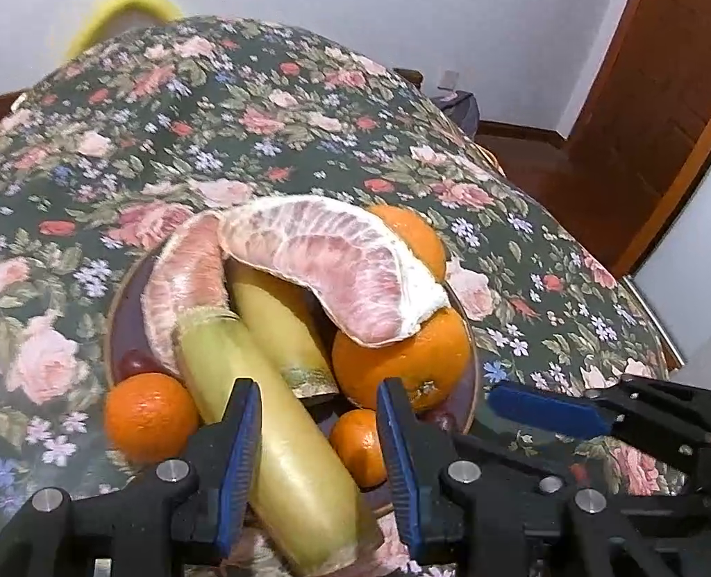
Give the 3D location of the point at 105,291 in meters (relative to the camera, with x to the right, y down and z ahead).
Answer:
(-0.138, 0.002, 0.208)

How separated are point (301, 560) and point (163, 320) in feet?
0.401

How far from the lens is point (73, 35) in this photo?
94.3 cm

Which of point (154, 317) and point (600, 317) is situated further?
point (600, 317)

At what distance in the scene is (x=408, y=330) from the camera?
0.531ft

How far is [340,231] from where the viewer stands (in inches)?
7.36

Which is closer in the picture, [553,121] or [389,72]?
[389,72]

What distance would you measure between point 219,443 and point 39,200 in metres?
0.297

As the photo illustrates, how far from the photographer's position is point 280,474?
5.16 inches

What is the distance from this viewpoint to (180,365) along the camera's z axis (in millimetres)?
154

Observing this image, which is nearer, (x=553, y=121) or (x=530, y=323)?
(x=530, y=323)

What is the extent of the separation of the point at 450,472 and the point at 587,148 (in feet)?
7.704

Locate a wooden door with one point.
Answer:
[682, 44]

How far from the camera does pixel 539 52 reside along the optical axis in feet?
5.482

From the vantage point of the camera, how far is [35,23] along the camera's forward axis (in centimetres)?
84.5

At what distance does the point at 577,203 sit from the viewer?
1.824 m

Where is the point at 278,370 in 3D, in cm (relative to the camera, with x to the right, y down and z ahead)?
(-3.0, 3.3, 16.5)

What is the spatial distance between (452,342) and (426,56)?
167.7cm
